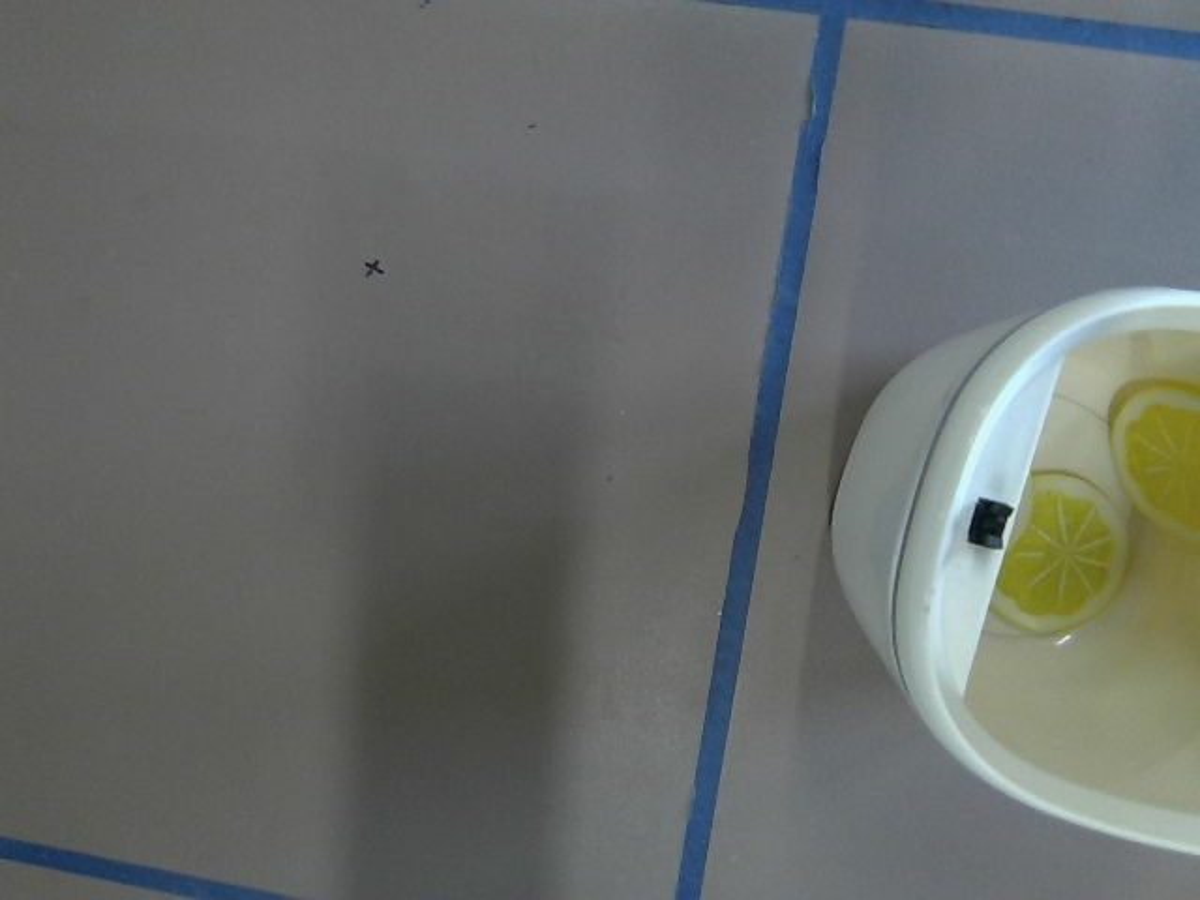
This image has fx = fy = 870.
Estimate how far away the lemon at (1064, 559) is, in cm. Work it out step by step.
Physical size ~ 6.0 cm
Edges: (1044, 632), (1087, 483)
Apparent size = sqrt((1087 - 1044)**2 + (632 - 483)**2) = 155 px
Depth = focal length * physical size / apparent size = 870 * 6.0 / 155 = 33.7 cm
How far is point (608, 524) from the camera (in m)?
0.354
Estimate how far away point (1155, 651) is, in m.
0.315
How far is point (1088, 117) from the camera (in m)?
0.330
